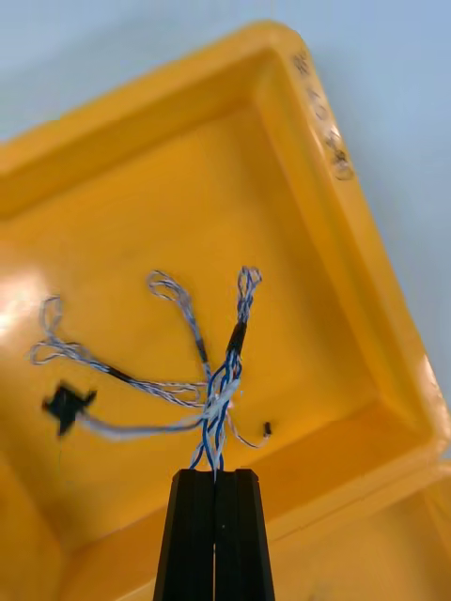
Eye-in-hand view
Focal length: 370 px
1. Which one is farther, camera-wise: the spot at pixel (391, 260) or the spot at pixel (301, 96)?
the spot at pixel (391, 260)
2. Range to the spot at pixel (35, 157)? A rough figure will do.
213 millimetres
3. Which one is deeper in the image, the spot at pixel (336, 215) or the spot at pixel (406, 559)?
the spot at pixel (406, 559)
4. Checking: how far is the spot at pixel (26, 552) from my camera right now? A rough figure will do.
275 millimetres
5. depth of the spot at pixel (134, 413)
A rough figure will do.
301 millimetres
